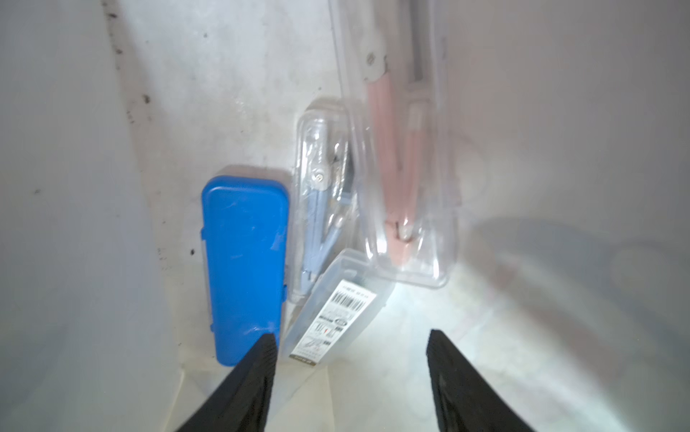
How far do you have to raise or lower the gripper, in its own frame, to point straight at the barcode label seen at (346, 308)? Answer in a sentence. The up/down offset of the barcode label seen at (346, 308) from the tool axis, in the tool frame, is 52mm down.
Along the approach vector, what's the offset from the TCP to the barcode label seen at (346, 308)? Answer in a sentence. The remaining forward travel before the fingers are even with the barcode label seen at (346, 308) is 70mm.
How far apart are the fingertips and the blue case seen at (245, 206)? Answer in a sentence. The gap between the jaw tips and the blue case is about 103mm.
